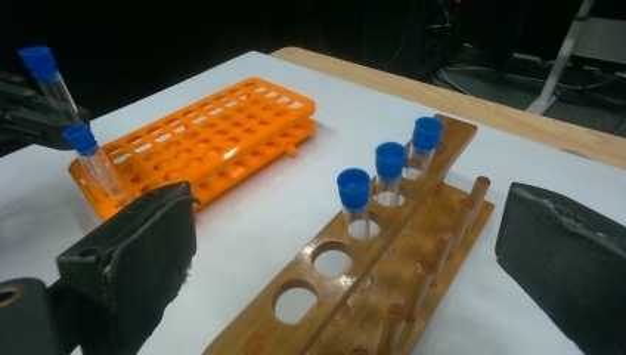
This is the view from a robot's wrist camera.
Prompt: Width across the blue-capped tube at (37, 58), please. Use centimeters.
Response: 1.4

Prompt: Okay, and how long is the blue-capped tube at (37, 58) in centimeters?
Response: 5.5

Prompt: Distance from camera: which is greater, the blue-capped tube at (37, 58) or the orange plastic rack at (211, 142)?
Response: orange plastic rack

